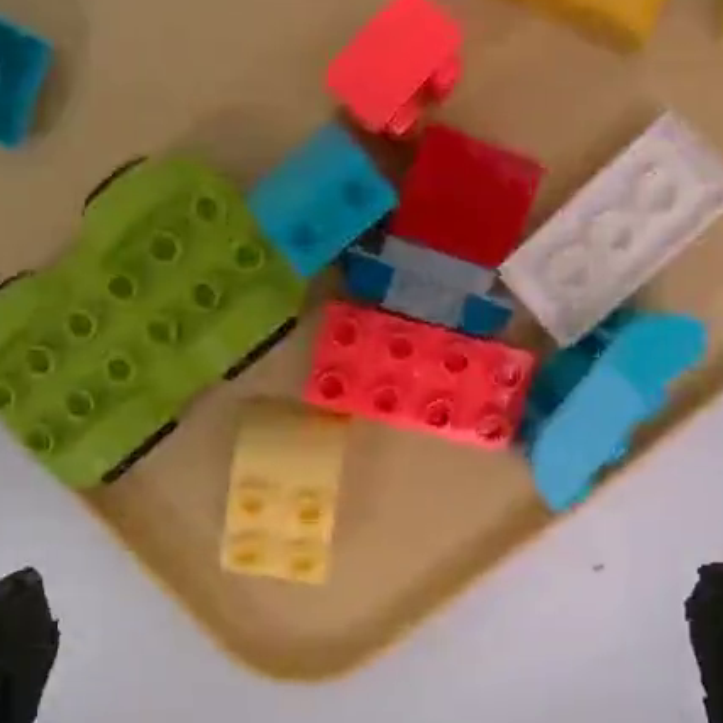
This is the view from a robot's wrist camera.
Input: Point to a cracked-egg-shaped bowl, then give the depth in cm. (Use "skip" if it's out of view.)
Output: skip
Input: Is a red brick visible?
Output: yep
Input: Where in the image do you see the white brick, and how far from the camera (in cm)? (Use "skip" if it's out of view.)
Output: (622, 231), 18.5 centimetres
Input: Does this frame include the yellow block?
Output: yep
